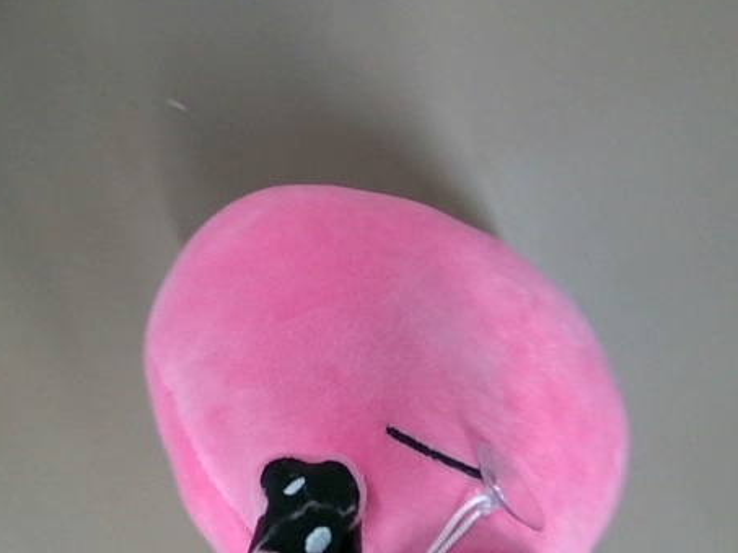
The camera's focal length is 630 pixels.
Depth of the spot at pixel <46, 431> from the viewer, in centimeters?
approximately 40.6 cm
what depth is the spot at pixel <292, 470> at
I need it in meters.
approximately 0.142 m
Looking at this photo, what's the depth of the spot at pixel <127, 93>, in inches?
approximately 14.5 in
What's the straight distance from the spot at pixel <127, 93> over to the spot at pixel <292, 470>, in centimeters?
approximately 29.8 cm
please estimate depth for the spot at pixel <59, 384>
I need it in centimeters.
approximately 40.0 cm
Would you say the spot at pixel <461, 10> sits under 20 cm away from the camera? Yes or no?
no
